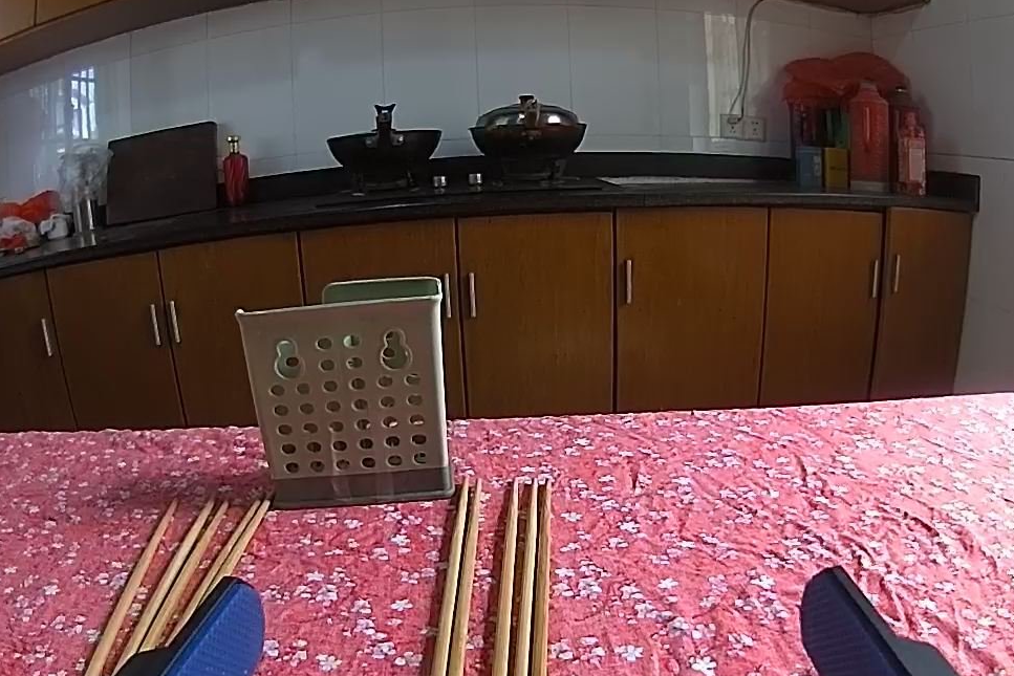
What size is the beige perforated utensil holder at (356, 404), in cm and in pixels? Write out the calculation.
True span ≈ 15.7 cm
Edges: (339, 282), (355, 504)
Apparent span = sqrt((355 - 339)^2 + (504 - 282)^2) = 223 px
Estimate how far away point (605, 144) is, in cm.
199.7
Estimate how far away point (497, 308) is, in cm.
157.0
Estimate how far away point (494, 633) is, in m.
0.31
